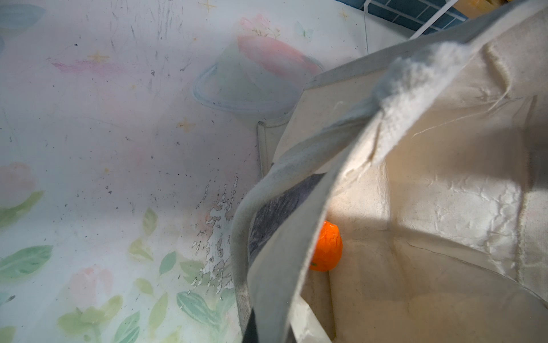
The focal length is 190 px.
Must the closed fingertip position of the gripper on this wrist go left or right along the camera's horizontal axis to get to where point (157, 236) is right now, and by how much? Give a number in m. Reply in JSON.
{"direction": "left", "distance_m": 0.136}

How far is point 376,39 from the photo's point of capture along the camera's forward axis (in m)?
0.51

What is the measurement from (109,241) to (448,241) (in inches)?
16.33

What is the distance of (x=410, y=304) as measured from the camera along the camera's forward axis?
0.772ft

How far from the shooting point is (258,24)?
366 millimetres

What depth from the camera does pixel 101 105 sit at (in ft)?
0.80

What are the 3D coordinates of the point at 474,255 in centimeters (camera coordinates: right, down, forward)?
(24.4, 8.0, 22.5)

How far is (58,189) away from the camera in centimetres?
21.3

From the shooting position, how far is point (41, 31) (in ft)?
0.78

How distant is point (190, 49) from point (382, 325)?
1.473ft

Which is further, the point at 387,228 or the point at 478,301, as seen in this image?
the point at 387,228

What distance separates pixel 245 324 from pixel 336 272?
185 millimetres

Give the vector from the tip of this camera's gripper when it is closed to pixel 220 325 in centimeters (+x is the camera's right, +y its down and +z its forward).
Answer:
(-5.9, 11.7, 14.8)

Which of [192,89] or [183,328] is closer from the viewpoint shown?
[183,328]

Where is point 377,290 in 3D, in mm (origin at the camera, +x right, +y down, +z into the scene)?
(144, 132, 251)

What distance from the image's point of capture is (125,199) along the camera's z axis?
9.18 inches

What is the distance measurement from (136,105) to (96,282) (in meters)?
0.21

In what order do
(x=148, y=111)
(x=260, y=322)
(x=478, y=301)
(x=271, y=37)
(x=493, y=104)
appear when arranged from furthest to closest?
(x=271, y=37)
(x=148, y=111)
(x=478, y=301)
(x=493, y=104)
(x=260, y=322)

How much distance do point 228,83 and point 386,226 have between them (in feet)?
1.08

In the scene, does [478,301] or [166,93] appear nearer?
[478,301]

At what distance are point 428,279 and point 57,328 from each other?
1.368 feet

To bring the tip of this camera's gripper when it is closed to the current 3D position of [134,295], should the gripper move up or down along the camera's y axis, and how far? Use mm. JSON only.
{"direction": "down", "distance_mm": 69}

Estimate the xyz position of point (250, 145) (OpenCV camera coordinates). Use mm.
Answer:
(-29, -56, 308)

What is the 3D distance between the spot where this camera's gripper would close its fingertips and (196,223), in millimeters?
188

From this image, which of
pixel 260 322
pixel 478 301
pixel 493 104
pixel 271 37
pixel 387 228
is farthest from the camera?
pixel 271 37

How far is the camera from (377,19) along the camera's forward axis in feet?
1.72

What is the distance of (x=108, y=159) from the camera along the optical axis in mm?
235
